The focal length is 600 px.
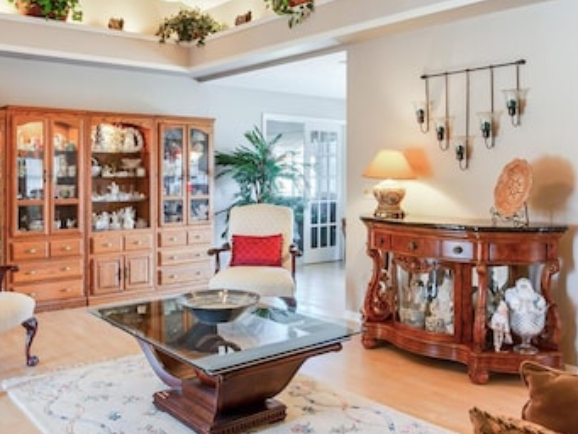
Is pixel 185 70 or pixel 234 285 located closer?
pixel 234 285

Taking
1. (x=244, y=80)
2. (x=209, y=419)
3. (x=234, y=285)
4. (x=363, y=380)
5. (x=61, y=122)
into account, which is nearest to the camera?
(x=209, y=419)

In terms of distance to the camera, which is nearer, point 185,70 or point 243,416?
point 243,416

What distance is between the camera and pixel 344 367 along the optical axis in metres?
4.12

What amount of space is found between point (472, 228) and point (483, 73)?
1213mm

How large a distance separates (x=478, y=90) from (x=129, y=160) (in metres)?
3.76

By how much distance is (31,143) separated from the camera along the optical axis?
554 cm

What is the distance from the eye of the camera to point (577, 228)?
386cm

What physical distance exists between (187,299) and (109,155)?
310cm

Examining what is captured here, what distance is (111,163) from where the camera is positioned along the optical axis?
630cm

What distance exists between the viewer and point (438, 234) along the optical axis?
3.98 meters

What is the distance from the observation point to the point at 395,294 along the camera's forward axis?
14.6 ft

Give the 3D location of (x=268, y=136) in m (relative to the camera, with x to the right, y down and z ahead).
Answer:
(-0.27, -1.10, 8.00)

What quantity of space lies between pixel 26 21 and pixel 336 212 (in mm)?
4925

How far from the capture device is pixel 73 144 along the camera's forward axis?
584 cm

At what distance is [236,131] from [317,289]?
230 centimetres

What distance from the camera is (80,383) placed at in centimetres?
373

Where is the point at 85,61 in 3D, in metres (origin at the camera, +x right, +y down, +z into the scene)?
(-2.03, -1.56, 5.88)

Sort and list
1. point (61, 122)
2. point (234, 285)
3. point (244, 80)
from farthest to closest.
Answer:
point (244, 80)
point (61, 122)
point (234, 285)

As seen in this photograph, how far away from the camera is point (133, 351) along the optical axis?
4420 mm

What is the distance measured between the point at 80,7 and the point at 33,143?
153 cm

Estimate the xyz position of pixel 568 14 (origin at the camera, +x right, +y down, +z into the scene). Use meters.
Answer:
(1.79, -1.30, 3.74)

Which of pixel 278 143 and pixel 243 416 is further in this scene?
pixel 278 143
